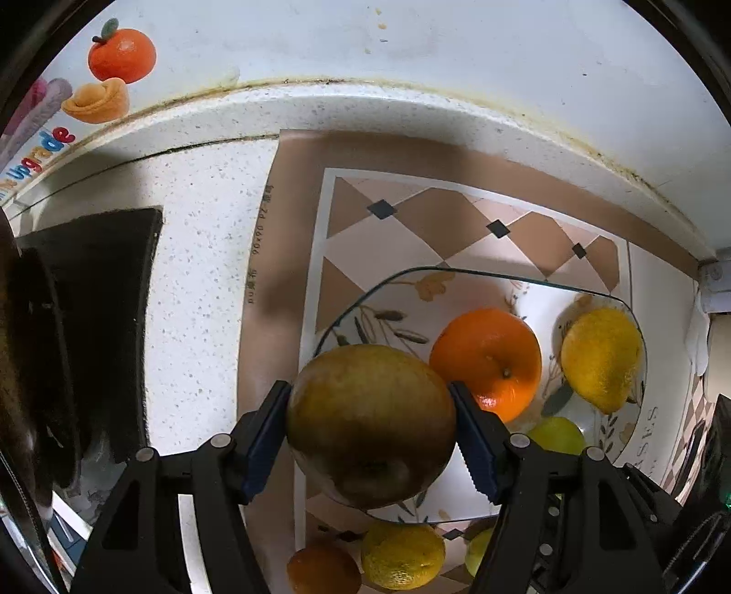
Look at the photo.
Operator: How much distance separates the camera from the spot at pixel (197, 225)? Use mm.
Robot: About 171 mm.
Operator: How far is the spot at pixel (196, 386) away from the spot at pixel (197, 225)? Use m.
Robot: Around 0.116 m.
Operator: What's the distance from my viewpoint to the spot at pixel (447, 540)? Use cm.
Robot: Roughly 16.6 cm from the viewpoint.
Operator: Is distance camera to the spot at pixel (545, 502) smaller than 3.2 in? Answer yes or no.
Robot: yes
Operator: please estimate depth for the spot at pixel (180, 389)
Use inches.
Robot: 6.5 in, roughly.
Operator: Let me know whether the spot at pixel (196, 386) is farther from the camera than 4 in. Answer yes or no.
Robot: yes
